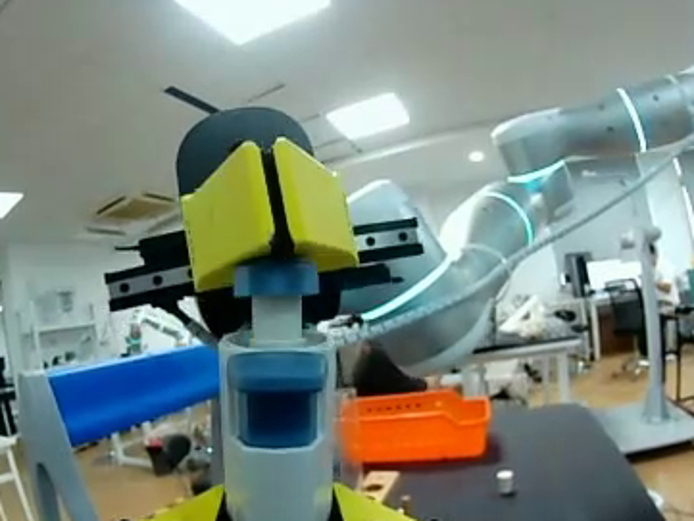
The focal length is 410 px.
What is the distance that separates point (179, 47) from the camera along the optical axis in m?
1.993

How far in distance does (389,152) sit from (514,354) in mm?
2815

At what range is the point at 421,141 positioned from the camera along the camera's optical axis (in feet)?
13.111

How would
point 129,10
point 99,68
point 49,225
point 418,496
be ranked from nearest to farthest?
point 418,496 < point 129,10 < point 99,68 < point 49,225

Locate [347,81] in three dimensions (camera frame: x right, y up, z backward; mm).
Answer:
(45, 1328, -2828)

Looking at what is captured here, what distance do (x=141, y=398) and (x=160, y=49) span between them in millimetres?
2275

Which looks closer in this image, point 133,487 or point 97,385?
point 97,385

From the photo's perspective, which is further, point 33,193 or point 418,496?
point 33,193

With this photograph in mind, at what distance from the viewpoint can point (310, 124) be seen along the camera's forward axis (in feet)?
11.065

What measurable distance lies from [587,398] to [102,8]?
428.9cm

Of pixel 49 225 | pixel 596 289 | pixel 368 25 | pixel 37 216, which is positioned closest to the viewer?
pixel 368 25

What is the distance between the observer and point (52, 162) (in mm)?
2608

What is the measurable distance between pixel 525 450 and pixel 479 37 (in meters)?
2.706

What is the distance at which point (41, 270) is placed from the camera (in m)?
3.948

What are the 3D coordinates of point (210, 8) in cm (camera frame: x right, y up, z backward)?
(-58.8, 128.2, -166.4)

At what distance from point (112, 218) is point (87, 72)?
2635 mm

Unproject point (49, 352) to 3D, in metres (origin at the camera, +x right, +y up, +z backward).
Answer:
(-3.409, -0.950, -3.709)

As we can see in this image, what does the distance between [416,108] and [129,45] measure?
7.860 ft

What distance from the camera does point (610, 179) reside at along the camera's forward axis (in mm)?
4875

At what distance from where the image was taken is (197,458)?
107.96 inches

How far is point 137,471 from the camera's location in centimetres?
268.2

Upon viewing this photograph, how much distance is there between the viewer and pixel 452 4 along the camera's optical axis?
208.2 cm

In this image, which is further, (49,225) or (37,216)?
(49,225)
